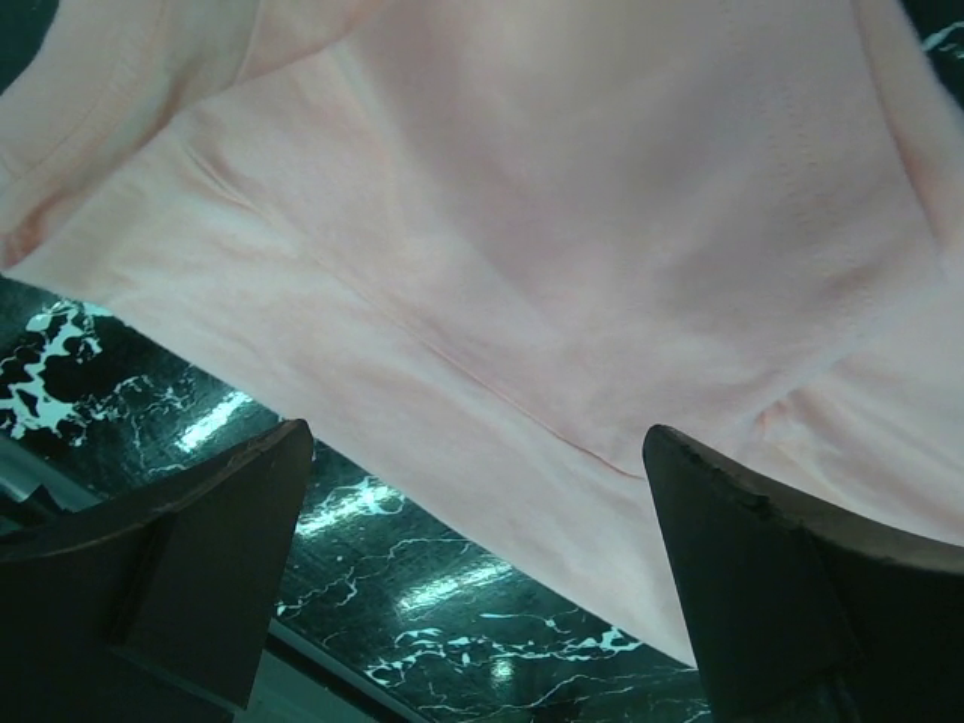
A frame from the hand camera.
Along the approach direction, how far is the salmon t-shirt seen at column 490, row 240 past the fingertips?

3 in

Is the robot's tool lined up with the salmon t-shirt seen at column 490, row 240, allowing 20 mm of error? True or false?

true

